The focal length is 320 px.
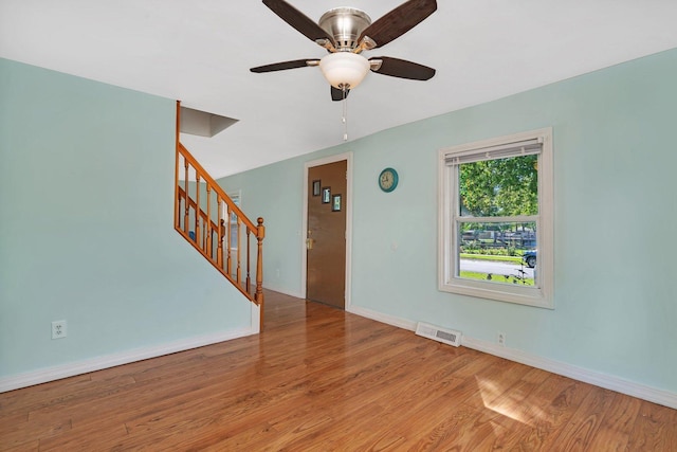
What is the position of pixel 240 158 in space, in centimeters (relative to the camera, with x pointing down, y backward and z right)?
(-110, -516, -159)

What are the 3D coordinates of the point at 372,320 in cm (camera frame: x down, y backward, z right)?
(111, -374, 41)

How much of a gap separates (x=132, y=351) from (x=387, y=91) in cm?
299

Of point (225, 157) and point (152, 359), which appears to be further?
point (225, 157)

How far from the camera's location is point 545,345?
98.0 inches

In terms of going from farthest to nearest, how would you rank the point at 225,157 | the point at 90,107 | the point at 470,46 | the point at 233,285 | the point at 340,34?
the point at 225,157, the point at 233,285, the point at 90,107, the point at 470,46, the point at 340,34

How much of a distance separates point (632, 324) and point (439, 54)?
221 centimetres

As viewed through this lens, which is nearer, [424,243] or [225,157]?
[424,243]

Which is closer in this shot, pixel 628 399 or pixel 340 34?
pixel 340 34

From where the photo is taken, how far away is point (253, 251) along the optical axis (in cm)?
591

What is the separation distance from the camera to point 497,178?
2.92 m

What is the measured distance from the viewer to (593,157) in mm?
2301

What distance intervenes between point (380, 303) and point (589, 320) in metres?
1.96

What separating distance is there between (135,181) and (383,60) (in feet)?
7.28

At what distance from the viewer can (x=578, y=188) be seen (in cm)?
237

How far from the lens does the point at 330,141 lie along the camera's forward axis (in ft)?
13.7

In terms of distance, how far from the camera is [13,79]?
7.14 feet

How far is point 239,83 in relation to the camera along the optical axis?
253cm

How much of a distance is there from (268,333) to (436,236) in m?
1.98

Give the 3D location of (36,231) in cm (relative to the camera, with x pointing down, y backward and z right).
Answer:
(4, -224, -213)

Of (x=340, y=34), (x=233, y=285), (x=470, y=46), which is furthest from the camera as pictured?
(x=233, y=285)

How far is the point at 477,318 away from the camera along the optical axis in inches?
114

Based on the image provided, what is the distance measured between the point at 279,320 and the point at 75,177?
237 cm
